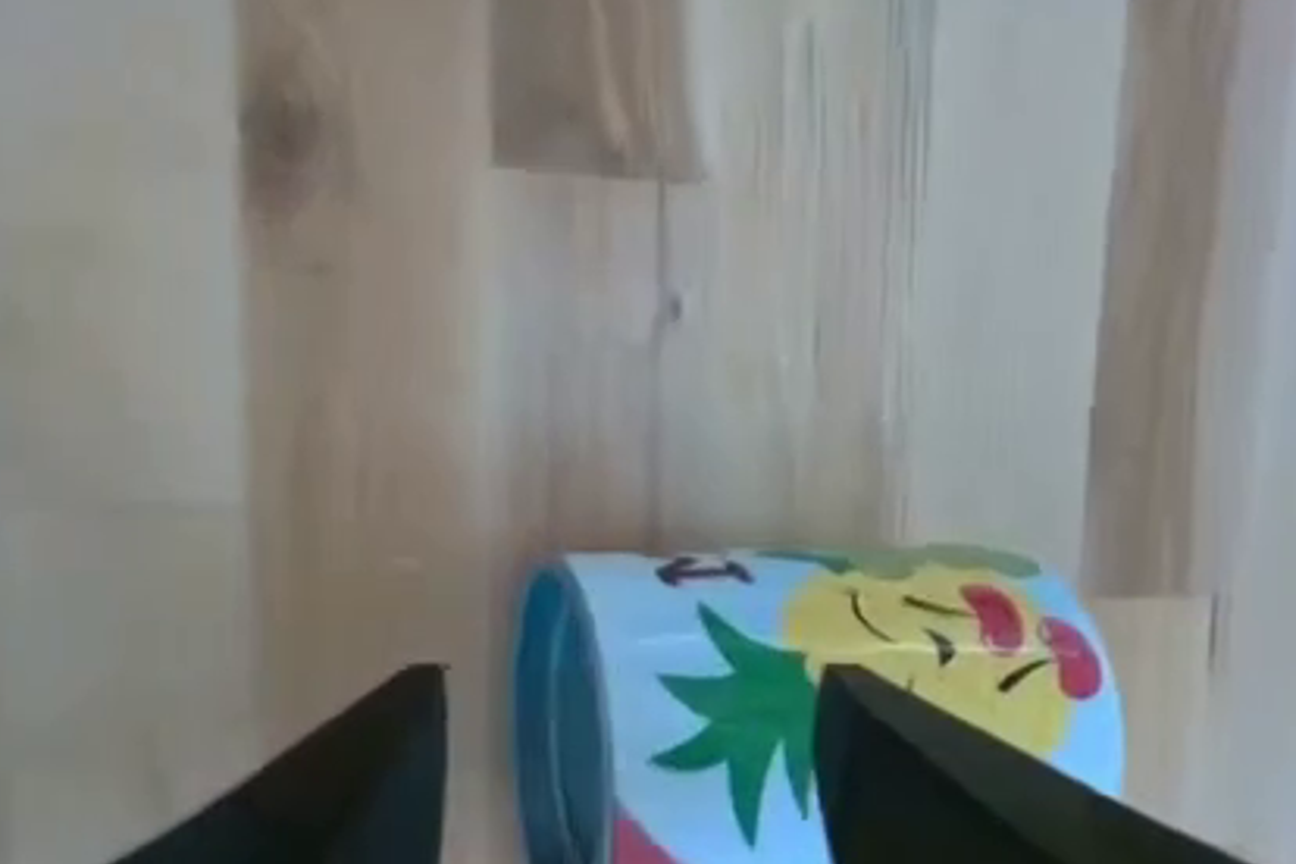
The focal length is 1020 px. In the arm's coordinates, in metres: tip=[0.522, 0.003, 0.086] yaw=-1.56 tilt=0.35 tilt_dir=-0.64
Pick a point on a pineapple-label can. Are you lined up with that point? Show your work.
Pineapple-label can: pixel (699, 696)
Going straight down, the gripper lands at: (501, 596)
Offset right in the image ≈ 0.018 m
Offset up in the image ≈ -0.006 m
Image right, in the arm's axes = (cos(yaw), sin(yaw)) = (cos(-1.56), sin(-1.56)) = (0.011, -1.000)
Image up, in the arm's axes = (-sin(yaw), cos(yaw)) = (1.000, 0.011)
Move = offset right × image right + offset up × image up = 0.018 × (0.011, -1.000) + (-0.006) × (1.000, 0.011) = (-0.006, -0.018) m
New position = tip + move = (0.522, 0.003) + (-0.006, -0.018) = (0.516, -0.015) m
Distance to move = √((-0.006)² + (-0.018)²) = 0.019 m
Lined up (within 0.02 m)? 0.019 < 0.02, so yes
